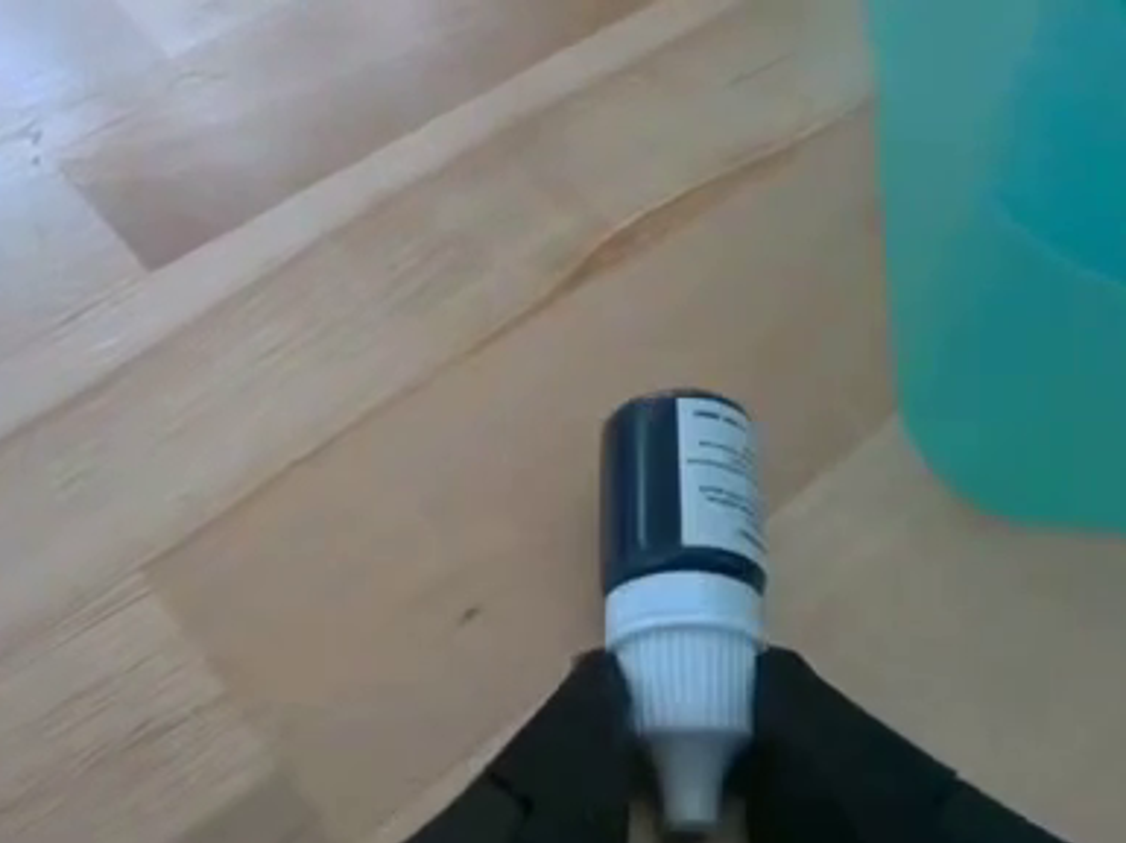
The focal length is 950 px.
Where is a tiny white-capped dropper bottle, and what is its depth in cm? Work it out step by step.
Pixel: (685, 540)
Edges: (682, 390), (682, 832)
Size in the image = 832 - 390 = 442 px
Real size ~ 4.5 cm
Depth = focal length * real size / size in the image = 950 * 4.5 / 442 = 9.7 cm
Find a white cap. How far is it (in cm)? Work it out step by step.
Pixel: (685, 630)
Edges: (684, 572), (684, 832)
Size in the image = 832 - 572 = 260 px
Real size ~ 2.4 cm
Depth = focal length * real size / size in the image = 950 * 2.4 / 260 = 8.8 cm
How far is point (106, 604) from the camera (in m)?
0.105
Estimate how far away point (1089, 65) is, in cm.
13.1
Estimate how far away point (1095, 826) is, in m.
0.092
